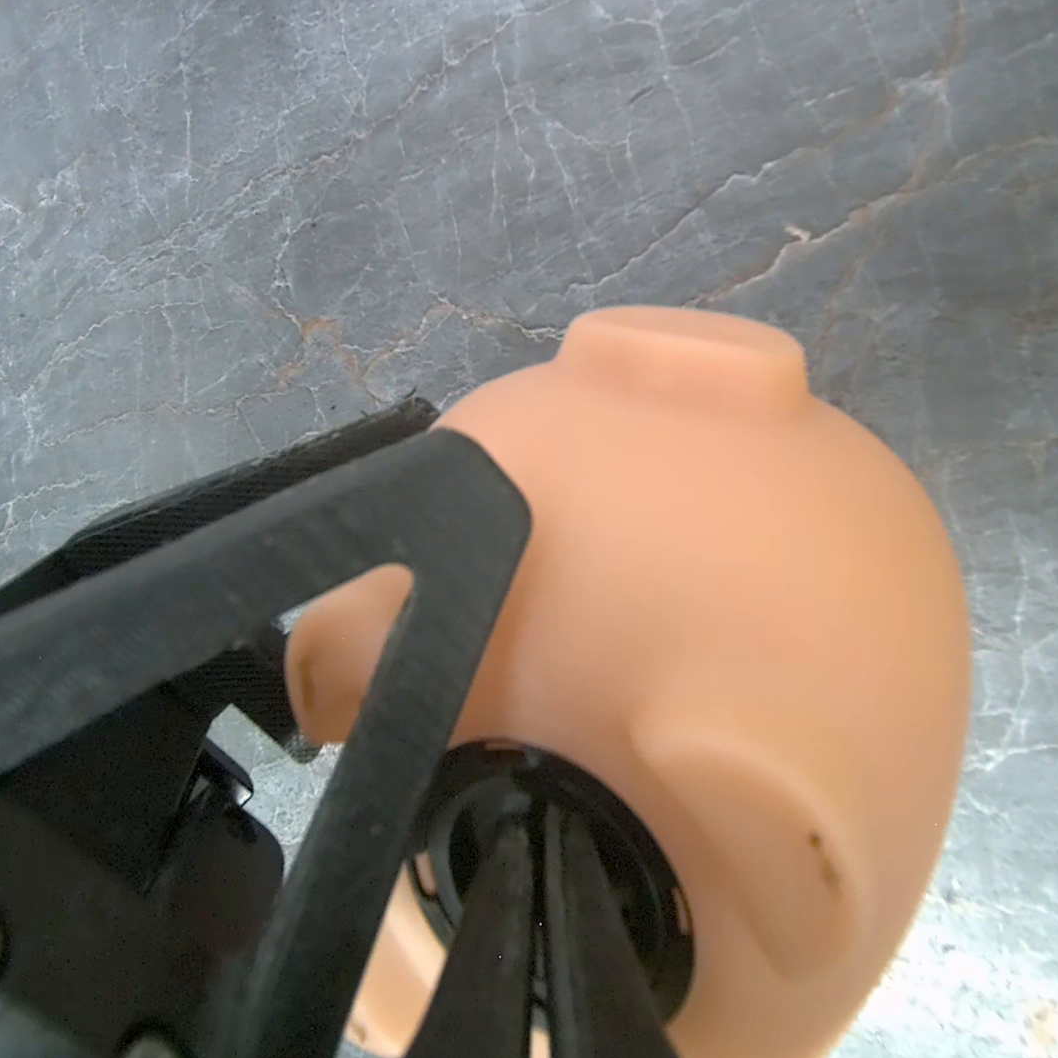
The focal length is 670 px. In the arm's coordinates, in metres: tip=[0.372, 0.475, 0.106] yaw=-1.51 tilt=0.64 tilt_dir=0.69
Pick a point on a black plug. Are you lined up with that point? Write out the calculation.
Black plug: at (646, 859)
Where the gripper would land if it went straight down: (678, 678)
Offset right in the image ≈ 0.016 m, after correcting for the viewing angle (in raw pixels, the point is left of the landing spot)
Offset up in the image ≈ 0.005 m, after correcting for the viewing angle (in raw pixels, the point is below the landing spot)
Image right, in the arm's axes = (cos(yaw), sin(yaw)) = (cos(-1.51), sin(-1.51)) = (0.061, -0.998)
Image up, in the arm's axes = (-sin(yaw), cos(yaw)) = (0.998, 0.061)
Move = offset right × image right + offset up × image up = 0.016 × (0.061, -0.998) + 0.005 × (0.998, 0.061) = (0.006, -0.016) m
Goal = tip + move = (0.372, 0.475) + (0.006, -0.016) = (0.378, 0.459) m
Distance to move = √(0.006² + (-0.016)²) = 0.017 m
Lined up (within 0.02 m)? 0.017 < 0.02, so yes
